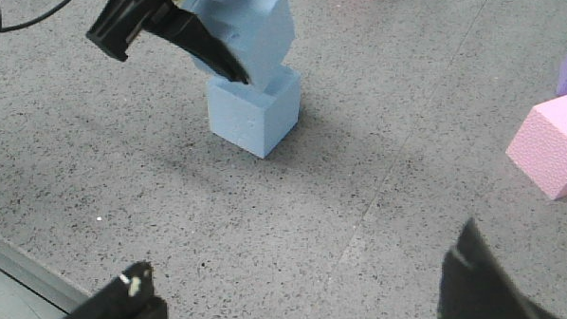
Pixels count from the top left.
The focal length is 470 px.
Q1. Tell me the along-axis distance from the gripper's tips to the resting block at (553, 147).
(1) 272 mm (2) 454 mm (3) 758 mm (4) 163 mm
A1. (1) 272 mm

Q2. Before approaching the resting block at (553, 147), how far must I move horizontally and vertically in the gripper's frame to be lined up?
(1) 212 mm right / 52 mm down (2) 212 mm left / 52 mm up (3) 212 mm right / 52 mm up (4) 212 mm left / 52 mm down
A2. (1) 212 mm right / 52 mm down

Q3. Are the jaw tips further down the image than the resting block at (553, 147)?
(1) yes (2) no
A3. (1) yes

